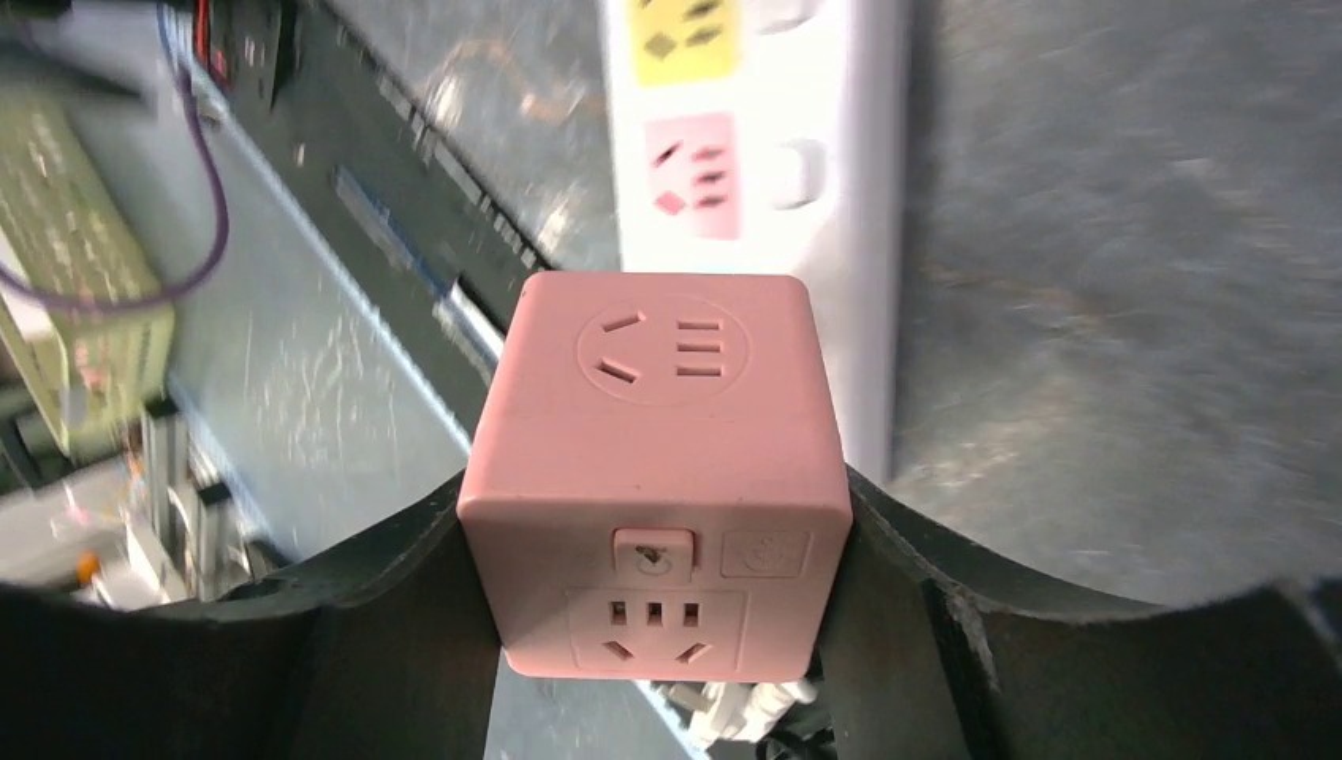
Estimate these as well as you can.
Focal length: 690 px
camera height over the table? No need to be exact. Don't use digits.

Eight inches

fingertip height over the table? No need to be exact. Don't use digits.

Three inches

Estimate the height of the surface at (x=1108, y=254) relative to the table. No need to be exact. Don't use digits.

Zero inches

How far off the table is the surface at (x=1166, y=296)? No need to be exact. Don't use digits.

Zero inches

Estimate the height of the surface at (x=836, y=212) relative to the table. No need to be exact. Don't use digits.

One inch

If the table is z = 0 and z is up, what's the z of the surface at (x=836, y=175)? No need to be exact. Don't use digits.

One inch

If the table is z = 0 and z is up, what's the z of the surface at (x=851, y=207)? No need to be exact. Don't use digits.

One inch

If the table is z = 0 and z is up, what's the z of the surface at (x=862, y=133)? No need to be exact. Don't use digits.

One inch

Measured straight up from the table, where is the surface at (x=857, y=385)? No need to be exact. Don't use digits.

One inch

